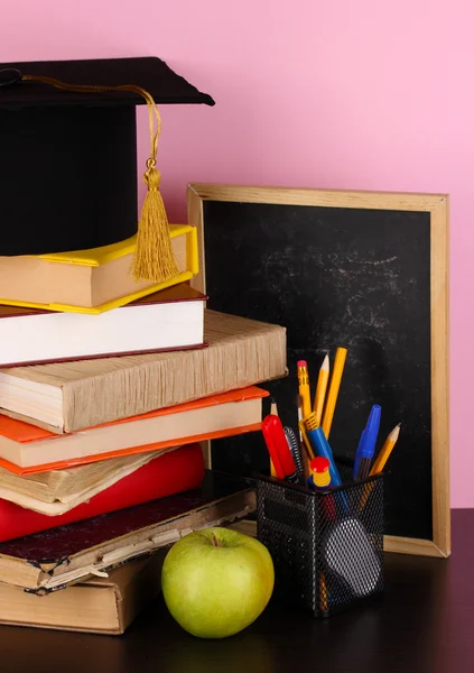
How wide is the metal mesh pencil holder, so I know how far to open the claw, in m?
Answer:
0.09 m
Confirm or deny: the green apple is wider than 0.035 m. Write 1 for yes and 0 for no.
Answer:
1
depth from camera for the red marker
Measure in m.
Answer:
1.25 m
